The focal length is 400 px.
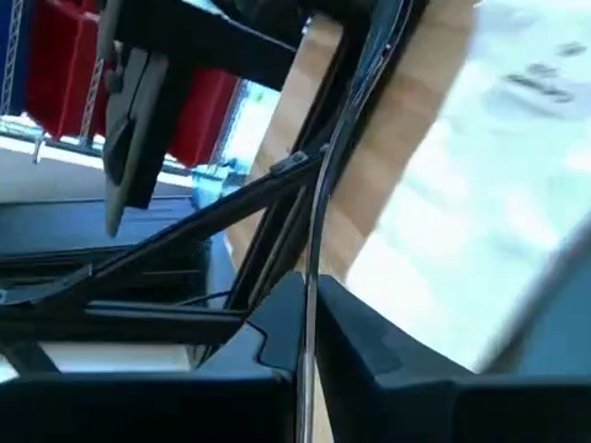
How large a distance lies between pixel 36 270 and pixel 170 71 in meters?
2.297

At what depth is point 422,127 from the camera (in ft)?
0.984

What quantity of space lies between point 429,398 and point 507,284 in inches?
8.51

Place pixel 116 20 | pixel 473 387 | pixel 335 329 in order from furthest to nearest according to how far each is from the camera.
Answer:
pixel 116 20, pixel 335 329, pixel 473 387

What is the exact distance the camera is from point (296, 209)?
1.369 feet

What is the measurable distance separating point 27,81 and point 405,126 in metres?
2.314

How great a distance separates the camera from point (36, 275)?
2.408 meters

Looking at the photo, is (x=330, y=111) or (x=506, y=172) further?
(x=330, y=111)

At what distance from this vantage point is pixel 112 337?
0.380 meters

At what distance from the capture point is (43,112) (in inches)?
81.58

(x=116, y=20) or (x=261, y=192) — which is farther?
(x=116, y=20)

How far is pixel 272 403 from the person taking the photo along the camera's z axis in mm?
34

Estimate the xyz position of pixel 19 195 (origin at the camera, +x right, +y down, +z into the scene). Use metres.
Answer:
(-2.019, -0.193, 2.779)

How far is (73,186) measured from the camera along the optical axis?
9.553 ft

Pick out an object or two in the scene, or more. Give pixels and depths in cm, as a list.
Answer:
- napkin (542,161): 22.7 cm

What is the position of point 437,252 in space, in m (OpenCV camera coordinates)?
(0.095, 0.021, 0.273)

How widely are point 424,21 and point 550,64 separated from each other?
0.117 metres

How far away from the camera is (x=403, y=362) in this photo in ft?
0.201
